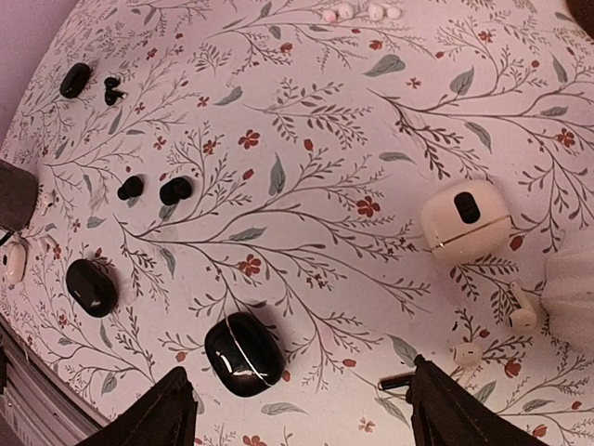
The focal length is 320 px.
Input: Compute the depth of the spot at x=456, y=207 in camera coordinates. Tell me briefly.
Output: About 162 mm from the camera.
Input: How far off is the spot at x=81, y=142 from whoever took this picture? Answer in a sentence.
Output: That's 307 mm.
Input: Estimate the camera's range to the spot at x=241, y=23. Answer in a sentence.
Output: It's 272 mm away.
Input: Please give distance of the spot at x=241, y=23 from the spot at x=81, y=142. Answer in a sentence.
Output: I get 229 mm.
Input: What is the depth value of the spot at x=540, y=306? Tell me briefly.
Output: Estimated at 155 mm.
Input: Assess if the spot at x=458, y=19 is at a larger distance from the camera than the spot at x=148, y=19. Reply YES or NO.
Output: NO.
